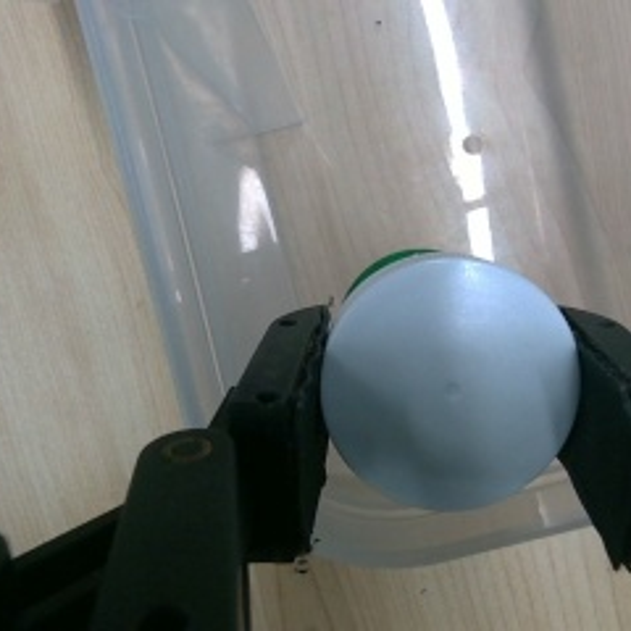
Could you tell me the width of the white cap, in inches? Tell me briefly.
Width-wise, the white cap comes in at 1.5 in.

